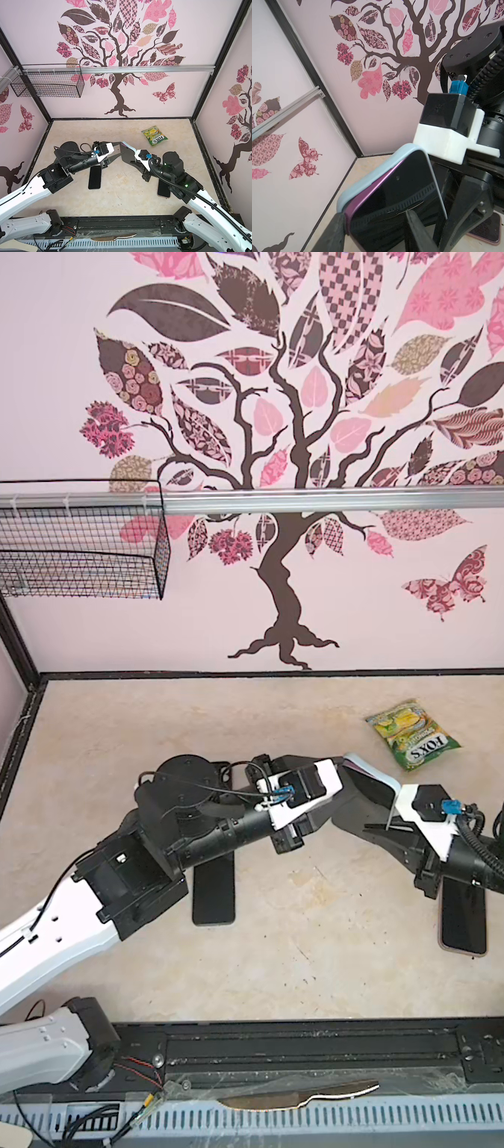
tool-frame planar end effector move to the pale blue phone case seen at (373, 177): 0.1 centimetres to the right and 1.9 centimetres up
measured depth of the pale blue phone case seen at (373, 177): 10.0 centimetres
